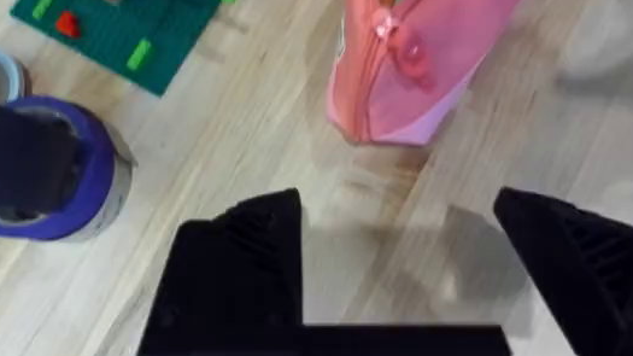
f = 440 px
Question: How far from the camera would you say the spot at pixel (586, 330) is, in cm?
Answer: approx. 15.3 cm

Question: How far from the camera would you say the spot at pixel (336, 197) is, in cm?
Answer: approx. 31.4 cm

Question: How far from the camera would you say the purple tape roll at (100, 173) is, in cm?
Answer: approx. 28.7 cm

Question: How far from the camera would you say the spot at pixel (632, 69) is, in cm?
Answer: approx. 31.7 cm

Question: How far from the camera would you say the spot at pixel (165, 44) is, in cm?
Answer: approx. 34.3 cm

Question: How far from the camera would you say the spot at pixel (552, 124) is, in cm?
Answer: approx. 31.3 cm

